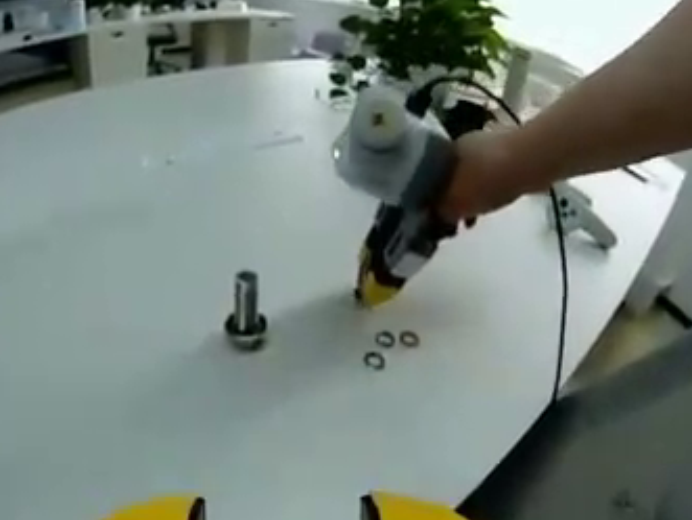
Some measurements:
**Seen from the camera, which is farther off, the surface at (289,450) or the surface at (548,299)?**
surface at (548,299)

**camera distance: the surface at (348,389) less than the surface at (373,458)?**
no

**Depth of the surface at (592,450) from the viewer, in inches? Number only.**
13.2

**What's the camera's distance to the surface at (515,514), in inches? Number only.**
11.0

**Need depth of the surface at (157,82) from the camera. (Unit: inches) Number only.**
40.8

